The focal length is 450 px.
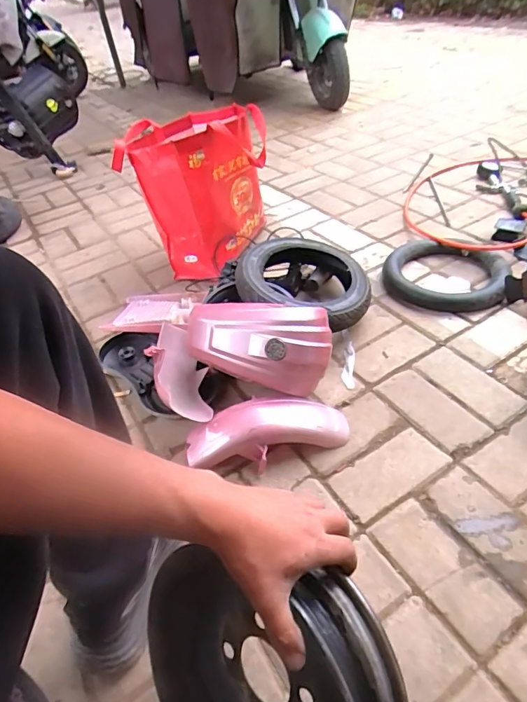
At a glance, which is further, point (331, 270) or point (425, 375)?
point (331, 270)

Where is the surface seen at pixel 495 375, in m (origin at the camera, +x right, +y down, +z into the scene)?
(0.434, 0.046, 0.844)

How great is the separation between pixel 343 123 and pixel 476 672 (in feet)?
6.608

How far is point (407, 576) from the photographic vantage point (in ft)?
1.987

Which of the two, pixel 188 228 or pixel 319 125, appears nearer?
pixel 188 228

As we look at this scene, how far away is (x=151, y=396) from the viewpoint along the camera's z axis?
888 mm

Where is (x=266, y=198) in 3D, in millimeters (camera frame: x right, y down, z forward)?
(11, -524, 1539)

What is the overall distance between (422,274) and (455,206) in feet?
1.253

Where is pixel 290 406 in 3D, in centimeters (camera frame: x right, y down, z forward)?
(4.6, 9.4, 76.8)

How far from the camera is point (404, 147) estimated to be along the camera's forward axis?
170.9cm

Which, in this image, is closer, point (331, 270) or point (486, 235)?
point (331, 270)

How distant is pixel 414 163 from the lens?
1.609m

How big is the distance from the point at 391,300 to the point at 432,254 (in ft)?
0.668

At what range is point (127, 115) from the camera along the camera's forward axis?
2.489m

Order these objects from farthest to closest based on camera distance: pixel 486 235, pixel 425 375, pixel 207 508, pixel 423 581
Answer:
pixel 486 235, pixel 425 375, pixel 423 581, pixel 207 508

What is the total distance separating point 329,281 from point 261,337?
41.3 cm

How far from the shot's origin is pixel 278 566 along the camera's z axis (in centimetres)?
33.9

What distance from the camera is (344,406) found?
82.4 cm

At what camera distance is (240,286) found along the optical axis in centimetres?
94.7

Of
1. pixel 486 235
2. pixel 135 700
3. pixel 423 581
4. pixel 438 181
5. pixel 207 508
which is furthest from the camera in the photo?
pixel 438 181

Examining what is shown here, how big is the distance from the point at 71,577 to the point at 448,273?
1.009m

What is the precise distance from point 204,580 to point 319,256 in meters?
0.756

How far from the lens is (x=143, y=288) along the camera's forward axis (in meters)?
1.168
